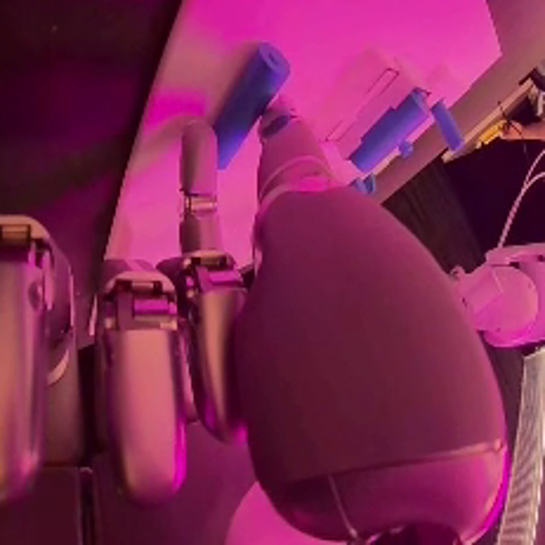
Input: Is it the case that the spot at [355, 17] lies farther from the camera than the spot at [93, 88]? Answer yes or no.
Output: Yes
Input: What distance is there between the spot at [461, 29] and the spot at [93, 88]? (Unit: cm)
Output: 23
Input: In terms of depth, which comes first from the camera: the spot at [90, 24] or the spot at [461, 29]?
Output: spot at [90, 24]
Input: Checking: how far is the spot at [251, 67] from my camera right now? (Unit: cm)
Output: 10
